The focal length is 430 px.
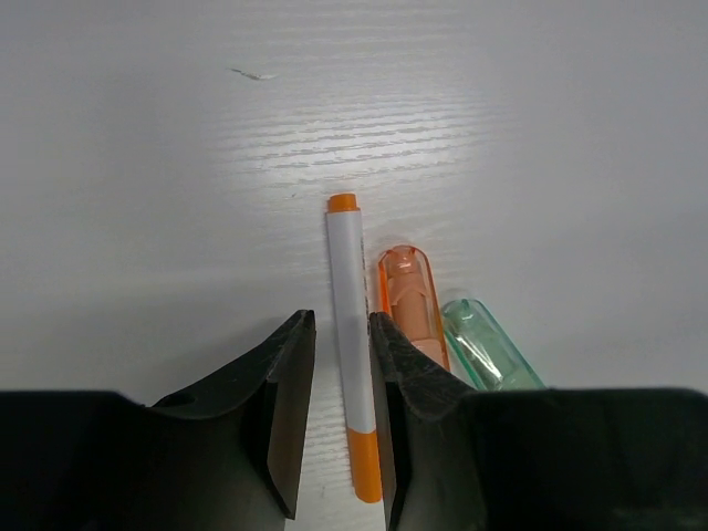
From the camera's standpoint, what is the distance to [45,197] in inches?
5.92

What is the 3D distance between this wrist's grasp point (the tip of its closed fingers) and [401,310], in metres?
0.029

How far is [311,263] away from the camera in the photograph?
17.1 cm

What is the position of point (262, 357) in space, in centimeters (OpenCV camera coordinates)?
(-2.2, 2.0, 9.9)

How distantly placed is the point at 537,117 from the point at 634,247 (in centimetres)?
7.8

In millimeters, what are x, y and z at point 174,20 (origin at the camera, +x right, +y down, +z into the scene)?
(-66, -91, 156)

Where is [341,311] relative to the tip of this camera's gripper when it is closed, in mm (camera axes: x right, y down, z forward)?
(0, 0, 23)

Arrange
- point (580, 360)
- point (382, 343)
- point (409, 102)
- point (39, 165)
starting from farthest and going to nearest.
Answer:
point (580, 360), point (409, 102), point (39, 165), point (382, 343)

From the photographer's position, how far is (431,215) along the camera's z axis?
0.181 m

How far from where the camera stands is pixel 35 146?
0.149 metres

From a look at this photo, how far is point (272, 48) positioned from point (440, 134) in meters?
0.074

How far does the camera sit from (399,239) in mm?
179

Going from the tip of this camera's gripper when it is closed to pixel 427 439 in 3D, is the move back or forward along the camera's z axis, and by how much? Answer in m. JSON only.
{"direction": "back", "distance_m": 0.104}

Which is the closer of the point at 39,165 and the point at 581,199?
the point at 39,165

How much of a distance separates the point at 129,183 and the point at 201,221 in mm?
28

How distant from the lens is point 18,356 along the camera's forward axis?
0.497 ft

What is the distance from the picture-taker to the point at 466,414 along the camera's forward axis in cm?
3.6

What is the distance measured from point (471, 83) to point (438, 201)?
2.05 inches

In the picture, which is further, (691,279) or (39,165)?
(691,279)

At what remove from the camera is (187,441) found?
4.7 cm

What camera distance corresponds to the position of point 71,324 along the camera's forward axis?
155 mm

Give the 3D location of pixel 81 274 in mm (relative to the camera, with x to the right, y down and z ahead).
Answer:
(-99, 1, 154)

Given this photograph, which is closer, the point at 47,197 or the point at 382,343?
the point at 382,343

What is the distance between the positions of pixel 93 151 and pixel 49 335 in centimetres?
6.8

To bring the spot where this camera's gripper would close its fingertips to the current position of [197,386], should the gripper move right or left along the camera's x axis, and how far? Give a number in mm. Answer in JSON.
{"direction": "left", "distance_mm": 25}

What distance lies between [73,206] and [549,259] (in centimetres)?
19.3

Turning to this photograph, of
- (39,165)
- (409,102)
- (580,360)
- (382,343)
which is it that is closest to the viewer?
(382,343)
